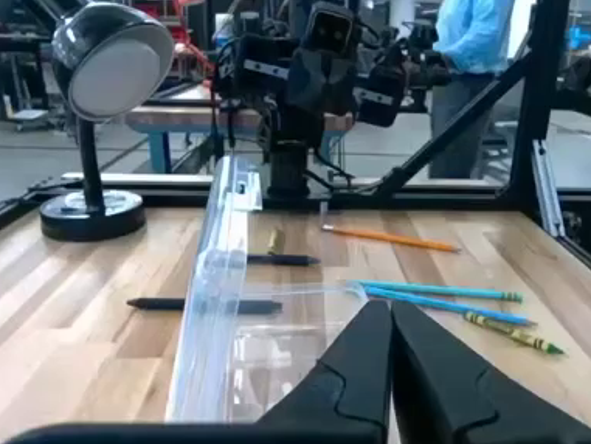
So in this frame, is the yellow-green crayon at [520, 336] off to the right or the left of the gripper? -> Right
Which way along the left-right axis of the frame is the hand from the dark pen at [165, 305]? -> Right
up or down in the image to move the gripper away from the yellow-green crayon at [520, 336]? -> Up
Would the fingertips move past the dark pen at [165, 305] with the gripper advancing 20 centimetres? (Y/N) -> N
